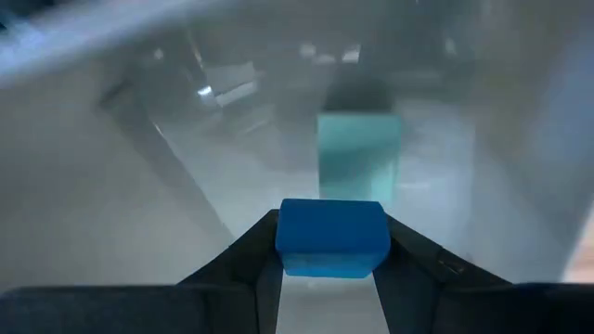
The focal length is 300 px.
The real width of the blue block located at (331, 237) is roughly 3 cm.
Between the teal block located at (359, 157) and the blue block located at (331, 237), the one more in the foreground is the blue block.
